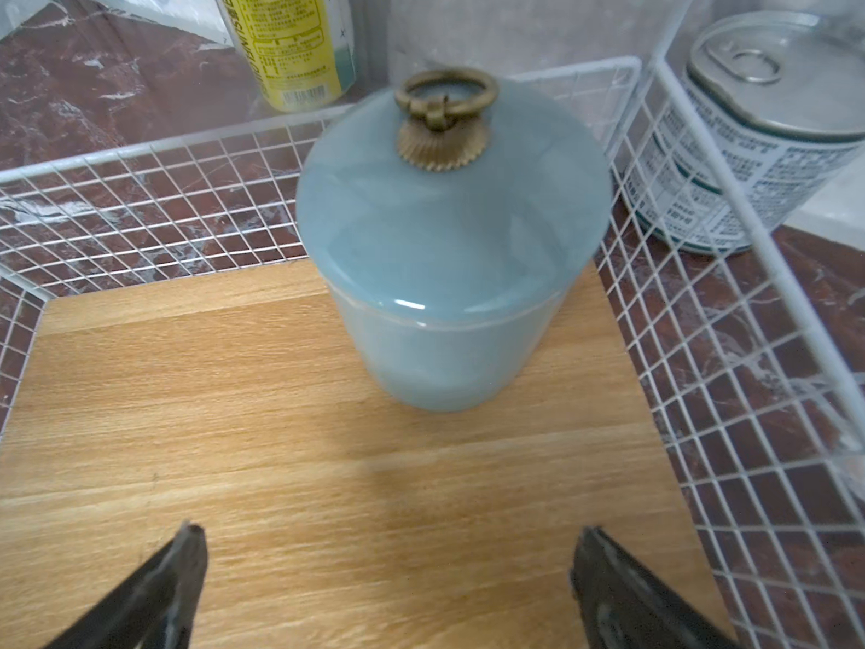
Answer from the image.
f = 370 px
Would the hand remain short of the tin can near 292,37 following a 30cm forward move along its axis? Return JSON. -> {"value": false}
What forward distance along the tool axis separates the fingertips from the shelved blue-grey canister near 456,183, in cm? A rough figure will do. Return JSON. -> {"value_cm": 3}
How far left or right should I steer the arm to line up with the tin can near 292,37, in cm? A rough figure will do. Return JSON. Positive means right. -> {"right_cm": -6}
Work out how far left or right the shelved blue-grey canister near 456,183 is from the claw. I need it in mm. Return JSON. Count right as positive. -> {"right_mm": 16}
